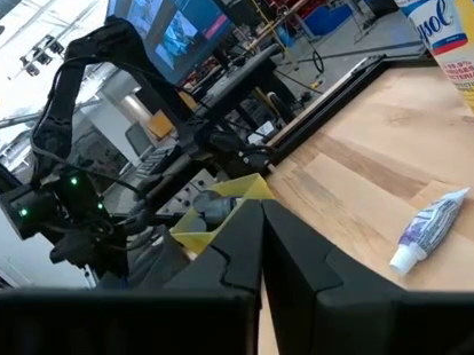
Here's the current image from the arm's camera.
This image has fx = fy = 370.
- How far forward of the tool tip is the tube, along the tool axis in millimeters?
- 183mm
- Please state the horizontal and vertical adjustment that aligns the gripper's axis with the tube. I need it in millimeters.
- right: 166mm, then down: 122mm
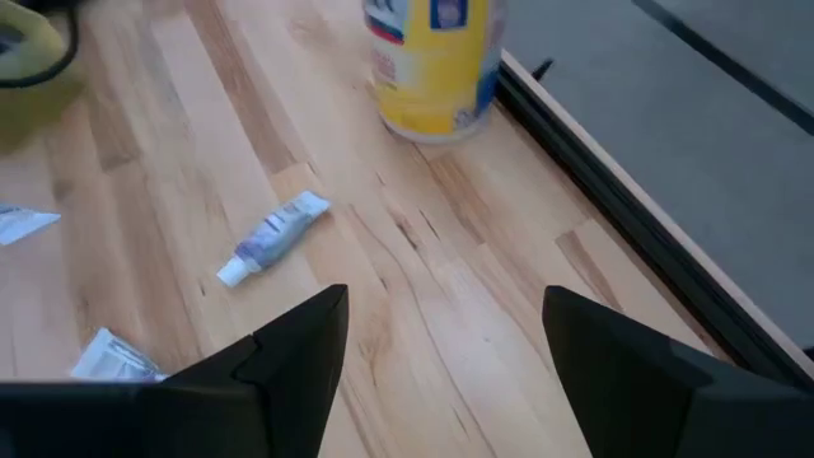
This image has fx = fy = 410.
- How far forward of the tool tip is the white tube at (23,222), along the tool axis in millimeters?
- 239mm
